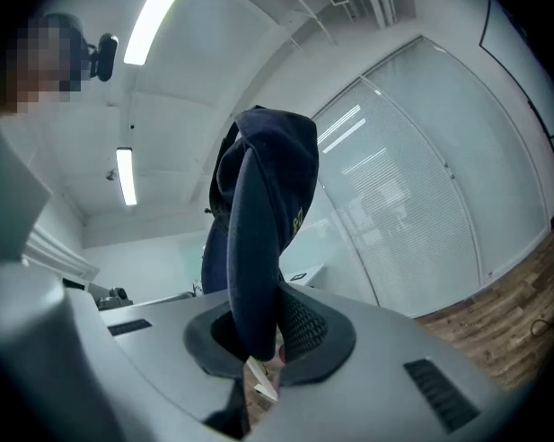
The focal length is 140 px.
> What's the straight distance from the spot at x=304, y=320 over to the spot at x=348, y=132? Answer in feet. Format: JSON
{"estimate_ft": 4.8}
> the spot at x=158, y=281 vs the spot at x=349, y=271, which is further away
Format: JSON
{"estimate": "spot at x=158, y=281"}
> For the log: distance between the spot at x=215, y=126 and the spot at x=240, y=319? Answer in feet. Format: JSON
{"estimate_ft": 8.5}
> The spot at x=158, y=281 to the spot at x=349, y=271, how far? Answer in feet. Format: JSON
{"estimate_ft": 11.3}
